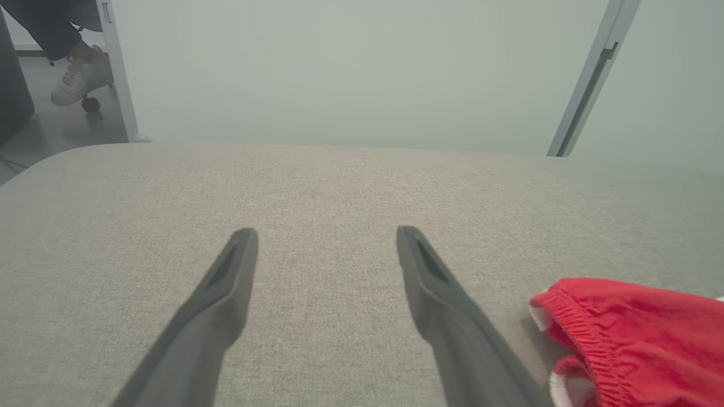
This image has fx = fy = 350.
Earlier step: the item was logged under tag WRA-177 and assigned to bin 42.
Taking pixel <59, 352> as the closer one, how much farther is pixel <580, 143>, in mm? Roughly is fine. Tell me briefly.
Relative to the camera, pixel <580, 143> is deeper than pixel <59, 352> by 708 mm.
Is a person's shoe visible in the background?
Yes, a light-coloured shoe is visible in the background.
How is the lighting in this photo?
The lighting is even and soft, with a slightly hazy, washed-out look.
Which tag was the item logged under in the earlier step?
The item was logged under tag WRA-177.
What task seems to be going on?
Handling or folding a piece of fabric
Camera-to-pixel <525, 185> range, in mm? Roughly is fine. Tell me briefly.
In this image, the depth of pixel <525, 185> is roughly 428 mm.
